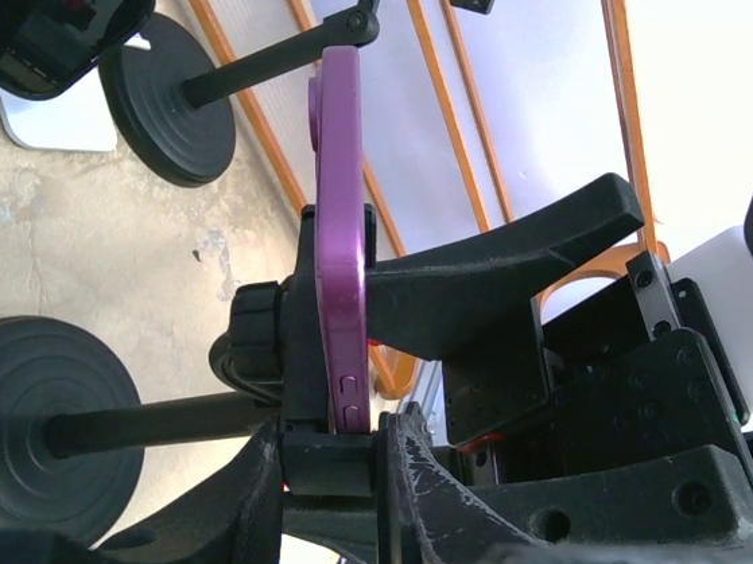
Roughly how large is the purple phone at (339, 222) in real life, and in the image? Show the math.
Actual size ≈ 8.1 cm
Opposite edges: (333, 48), (347, 432)
Size in the image = sqrt((347 - 333)^2 + (432 - 48)^2) = 384 px
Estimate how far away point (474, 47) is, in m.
0.661
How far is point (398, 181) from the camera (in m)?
0.708
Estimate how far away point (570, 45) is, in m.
0.631
